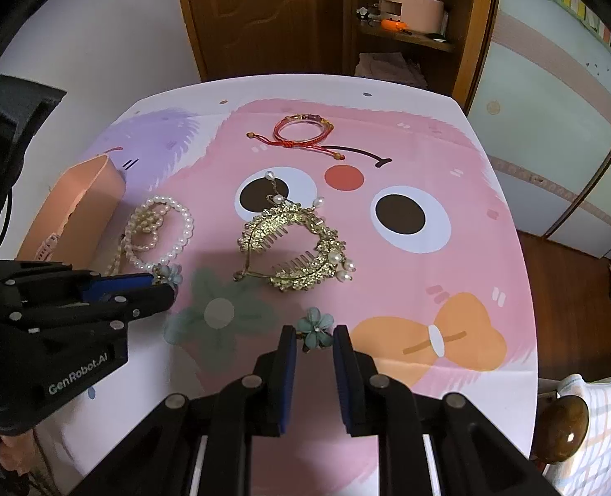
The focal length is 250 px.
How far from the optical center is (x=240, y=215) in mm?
195

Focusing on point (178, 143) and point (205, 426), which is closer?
point (205, 426)

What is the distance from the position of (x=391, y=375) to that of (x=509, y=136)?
926 millimetres

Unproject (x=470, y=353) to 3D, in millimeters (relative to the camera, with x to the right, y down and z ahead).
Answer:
(105, 66, 126)

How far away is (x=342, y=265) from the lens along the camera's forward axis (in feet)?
0.540

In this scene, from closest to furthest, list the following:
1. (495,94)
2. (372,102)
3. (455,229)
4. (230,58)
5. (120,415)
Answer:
(120,415) → (455,229) → (372,102) → (495,94) → (230,58)

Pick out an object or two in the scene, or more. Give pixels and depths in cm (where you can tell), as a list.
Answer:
- wooden floor (573, 280)
- cartoon-print mat (458, 280): 15.4 cm
- striped bed cover (594, 420)

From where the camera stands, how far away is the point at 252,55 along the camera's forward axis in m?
1.079

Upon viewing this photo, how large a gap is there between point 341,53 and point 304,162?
1239mm

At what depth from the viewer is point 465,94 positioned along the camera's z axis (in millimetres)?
531

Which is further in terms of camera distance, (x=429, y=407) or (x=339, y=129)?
(x=339, y=129)

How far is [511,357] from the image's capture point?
0.119 meters

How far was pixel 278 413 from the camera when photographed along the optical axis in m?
0.065

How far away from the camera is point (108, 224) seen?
0.681ft

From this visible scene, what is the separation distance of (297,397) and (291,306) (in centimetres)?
5.6

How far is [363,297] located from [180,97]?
0.465m

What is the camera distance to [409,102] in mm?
303

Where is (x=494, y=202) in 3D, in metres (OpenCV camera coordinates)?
(0.184, -0.049, 0.195)
